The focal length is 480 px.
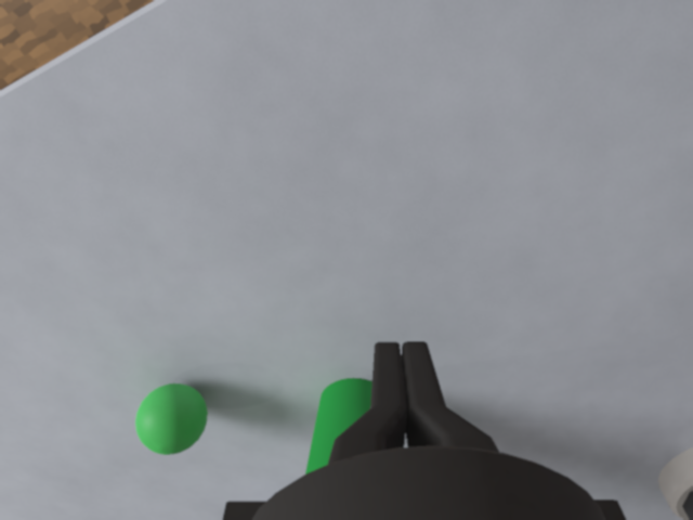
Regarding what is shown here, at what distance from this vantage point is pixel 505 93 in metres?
0.200

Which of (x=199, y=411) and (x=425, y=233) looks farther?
(x=199, y=411)

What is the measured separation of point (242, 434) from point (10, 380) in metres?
0.158

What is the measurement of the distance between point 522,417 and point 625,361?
76 mm

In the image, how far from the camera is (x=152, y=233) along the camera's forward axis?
0.246 metres

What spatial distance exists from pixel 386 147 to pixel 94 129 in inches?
5.18

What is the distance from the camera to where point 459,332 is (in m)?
0.280

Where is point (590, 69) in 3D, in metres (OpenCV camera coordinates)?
(0.099, -0.077, 0.193)

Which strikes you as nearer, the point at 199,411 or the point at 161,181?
the point at 161,181

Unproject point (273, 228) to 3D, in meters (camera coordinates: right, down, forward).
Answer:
(-0.037, -0.016, 0.242)

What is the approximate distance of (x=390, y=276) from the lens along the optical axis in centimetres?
25.8

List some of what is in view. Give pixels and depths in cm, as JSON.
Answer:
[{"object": "ball", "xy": [171, 418], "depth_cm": 28.1}]

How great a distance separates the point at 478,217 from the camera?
235mm

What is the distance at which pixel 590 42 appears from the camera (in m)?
0.188

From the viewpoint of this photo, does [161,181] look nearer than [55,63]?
No

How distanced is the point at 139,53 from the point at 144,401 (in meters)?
0.200

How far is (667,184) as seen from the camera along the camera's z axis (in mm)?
222

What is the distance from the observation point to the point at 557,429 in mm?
331
